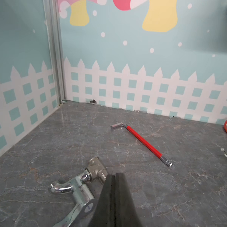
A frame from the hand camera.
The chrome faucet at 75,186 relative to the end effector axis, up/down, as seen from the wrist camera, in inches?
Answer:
down by 4.4
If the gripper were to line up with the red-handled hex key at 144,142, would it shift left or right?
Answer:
right
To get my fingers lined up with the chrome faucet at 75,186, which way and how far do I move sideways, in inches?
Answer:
left by 2.5
